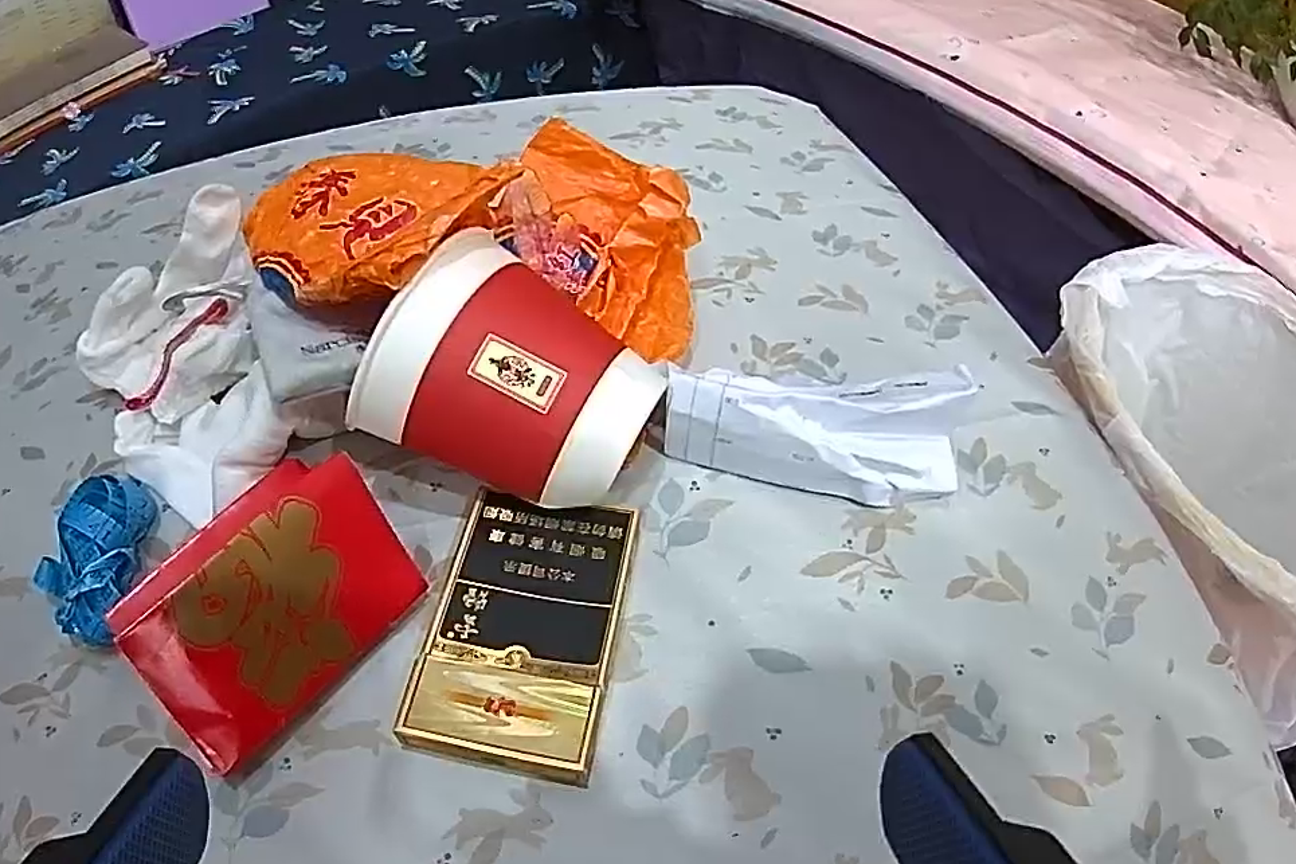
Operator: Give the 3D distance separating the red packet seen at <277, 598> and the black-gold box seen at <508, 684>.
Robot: The vector from the red packet seen at <277, 598> to the black-gold box seen at <508, 684> has a length of 2.8 in.
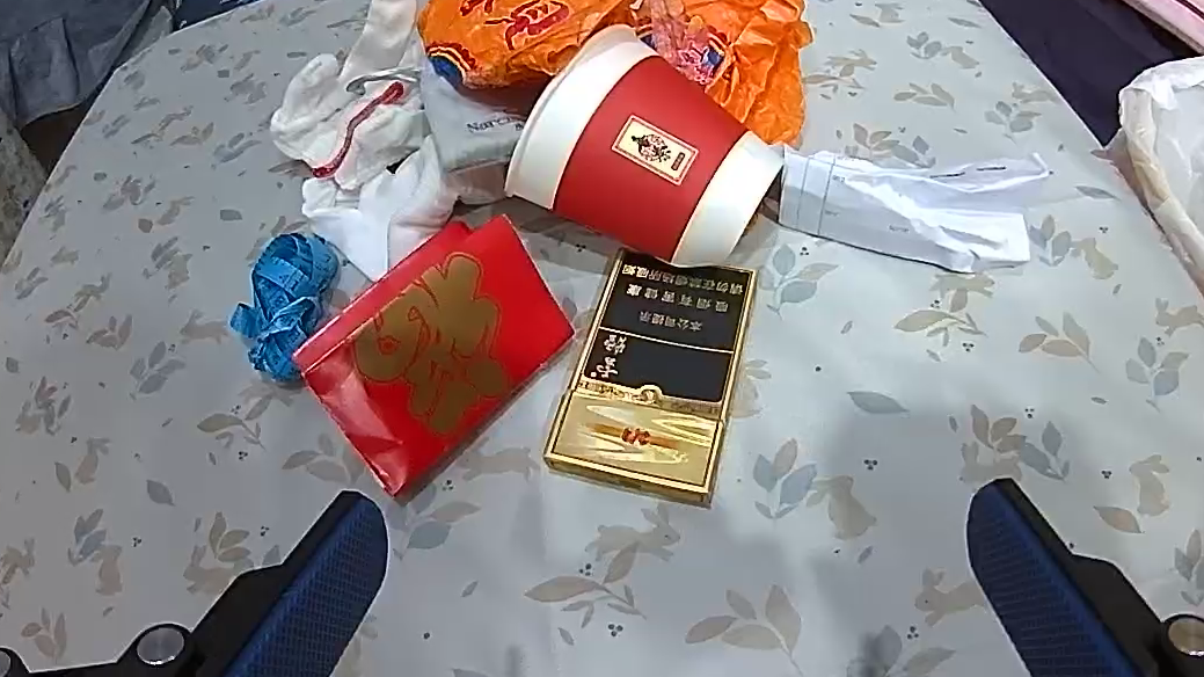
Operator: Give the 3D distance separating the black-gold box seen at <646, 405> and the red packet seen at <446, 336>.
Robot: The vector from the black-gold box seen at <646, 405> to the red packet seen at <446, 336> has a length of 2.8 in.
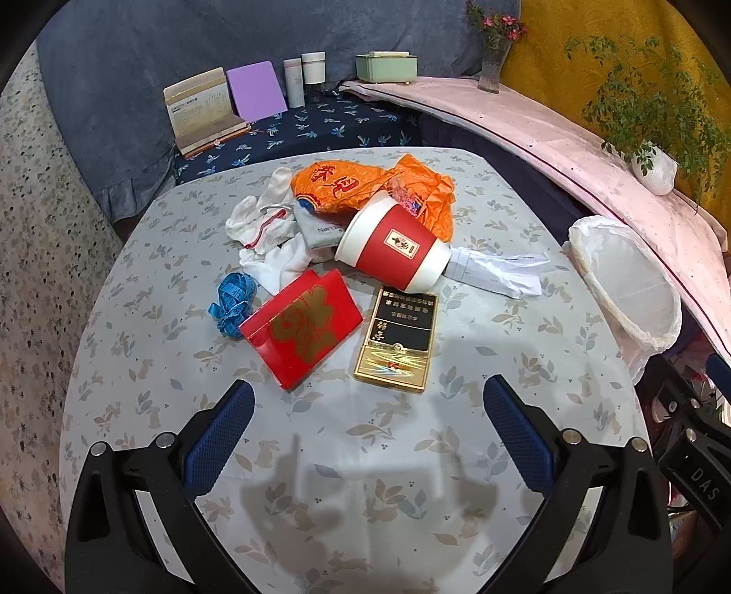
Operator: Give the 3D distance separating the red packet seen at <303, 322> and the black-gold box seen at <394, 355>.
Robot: The vector from the red packet seen at <303, 322> to the black-gold box seen at <394, 355> has a length of 3.0 in.
